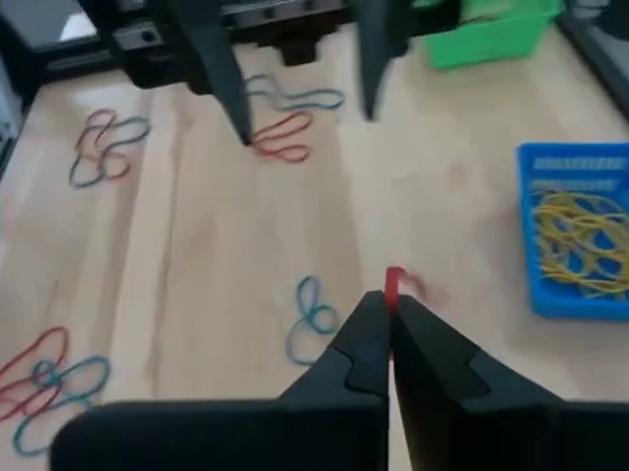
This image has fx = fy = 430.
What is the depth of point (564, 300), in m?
0.29
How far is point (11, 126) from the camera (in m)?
0.55
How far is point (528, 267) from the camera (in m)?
0.33
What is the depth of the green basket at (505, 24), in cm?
47.7
